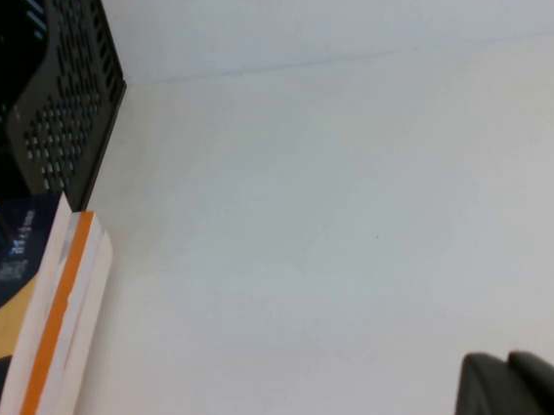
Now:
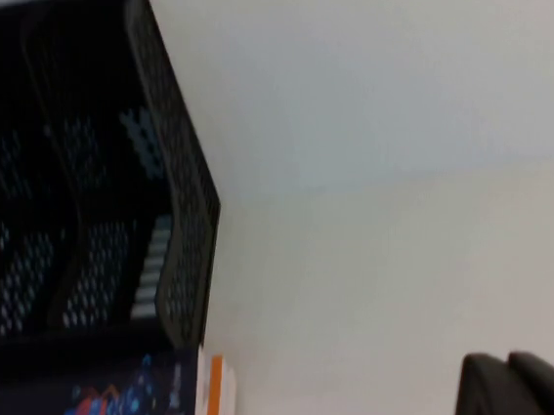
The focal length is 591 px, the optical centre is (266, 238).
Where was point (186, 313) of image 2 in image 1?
[55, 167]
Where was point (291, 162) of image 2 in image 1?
[211, 38]
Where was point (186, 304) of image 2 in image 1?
[56, 156]
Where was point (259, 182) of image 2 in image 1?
[173, 62]
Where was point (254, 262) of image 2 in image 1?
[158, 143]
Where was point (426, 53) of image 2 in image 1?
out of view
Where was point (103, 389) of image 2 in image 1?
out of view
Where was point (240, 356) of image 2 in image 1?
[126, 232]
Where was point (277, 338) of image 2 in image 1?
[174, 214]
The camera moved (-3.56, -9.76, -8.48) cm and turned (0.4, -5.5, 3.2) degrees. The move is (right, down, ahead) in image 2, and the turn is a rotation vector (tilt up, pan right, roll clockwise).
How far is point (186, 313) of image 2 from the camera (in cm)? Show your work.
In image 1: (55, 167)
Lens distortion: small
With the camera's turn undone = (55, 167) rotated by (-0.4, 5.5, -3.2) degrees = (114, 183)
Shift in y = 183 - 313 = -130 px
Pixels from centre = 183 - 238 = -55 px
Depth = (focal length * move down - pixels from centre * move ahead) / shift = (591 * (-9.76) - (-55) * (-8.48)) / (-130) = (-5768.16 - 466.4) / (-130) = -6234.56 / (-130) = 48.0 cm
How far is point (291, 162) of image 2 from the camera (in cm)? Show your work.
In image 1: (211, 38)
Lens distortion: small
With the camera's turn undone = (211, 38) rotated by (-0.4, 5.5, -3.2) degrees = (257, 45)
Shift in y = 45 - 162 = -117 px
Pixels from centre = 45 - 238 = -193 px
Depth = (focal length * move down - pixels from centre * move ahead) / shift = (591 * (-9.76) - (-193) * (-8.48)) / (-117) = (-5768.16 - 1636.64) / (-117) = -7404.8 / (-117) = 63.3 cm
